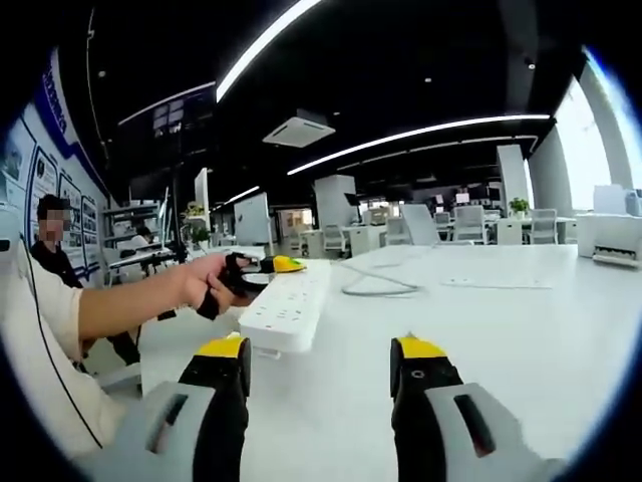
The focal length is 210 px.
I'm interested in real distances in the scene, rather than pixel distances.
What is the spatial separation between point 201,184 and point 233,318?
353.7 centimetres

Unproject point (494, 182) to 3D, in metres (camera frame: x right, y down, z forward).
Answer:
(4.660, -1.665, 4.078)

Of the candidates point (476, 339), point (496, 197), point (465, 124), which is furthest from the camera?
point (496, 197)

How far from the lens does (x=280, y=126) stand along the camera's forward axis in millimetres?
2863

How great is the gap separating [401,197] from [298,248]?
268.3 cm

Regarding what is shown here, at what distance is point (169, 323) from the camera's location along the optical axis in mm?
341

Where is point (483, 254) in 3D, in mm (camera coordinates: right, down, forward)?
(640, 41, 654)

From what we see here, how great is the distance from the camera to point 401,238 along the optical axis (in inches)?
133.27

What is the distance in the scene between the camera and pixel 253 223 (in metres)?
2.65

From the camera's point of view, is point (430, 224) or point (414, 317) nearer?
point (414, 317)

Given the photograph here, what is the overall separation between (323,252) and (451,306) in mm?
4165

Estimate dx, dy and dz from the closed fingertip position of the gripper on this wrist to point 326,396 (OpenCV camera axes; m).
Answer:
(-0.005, 0.095, 0.043)

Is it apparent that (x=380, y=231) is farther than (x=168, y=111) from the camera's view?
Yes

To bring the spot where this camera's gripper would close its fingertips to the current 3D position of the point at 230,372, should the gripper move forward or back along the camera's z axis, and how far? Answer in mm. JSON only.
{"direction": "back", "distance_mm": 54}

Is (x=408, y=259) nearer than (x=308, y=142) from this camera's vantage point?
Yes

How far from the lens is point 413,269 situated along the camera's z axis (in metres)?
0.62

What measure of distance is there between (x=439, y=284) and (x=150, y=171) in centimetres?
114.6

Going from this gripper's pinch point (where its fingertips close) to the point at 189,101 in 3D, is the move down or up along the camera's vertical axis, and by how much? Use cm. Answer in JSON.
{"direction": "up", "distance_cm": 66.8}

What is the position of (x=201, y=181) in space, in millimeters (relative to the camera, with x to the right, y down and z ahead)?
(-2053, -1083, 3113)

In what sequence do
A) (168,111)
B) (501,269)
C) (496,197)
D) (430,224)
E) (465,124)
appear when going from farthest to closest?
(496,197), (465,124), (430,224), (168,111), (501,269)

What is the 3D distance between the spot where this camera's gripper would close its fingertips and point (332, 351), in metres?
0.15

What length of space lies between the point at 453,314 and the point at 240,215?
3052 mm

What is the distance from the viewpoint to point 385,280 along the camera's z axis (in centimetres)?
55.0

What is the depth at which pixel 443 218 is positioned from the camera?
4668 millimetres

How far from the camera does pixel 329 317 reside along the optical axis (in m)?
0.36

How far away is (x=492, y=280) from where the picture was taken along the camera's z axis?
38.3cm

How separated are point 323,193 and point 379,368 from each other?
19.155 ft
